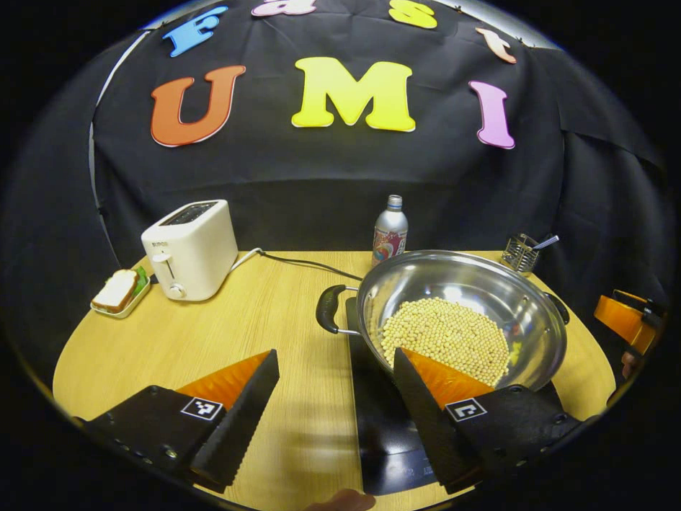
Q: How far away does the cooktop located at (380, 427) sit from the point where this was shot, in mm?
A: 170
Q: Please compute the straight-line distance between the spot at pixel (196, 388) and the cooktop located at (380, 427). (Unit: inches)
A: 7.5
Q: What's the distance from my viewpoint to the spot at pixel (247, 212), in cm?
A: 60.2
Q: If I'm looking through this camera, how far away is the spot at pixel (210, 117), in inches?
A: 17.2
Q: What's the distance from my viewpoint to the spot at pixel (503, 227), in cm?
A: 66.1
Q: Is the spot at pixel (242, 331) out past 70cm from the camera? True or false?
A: false
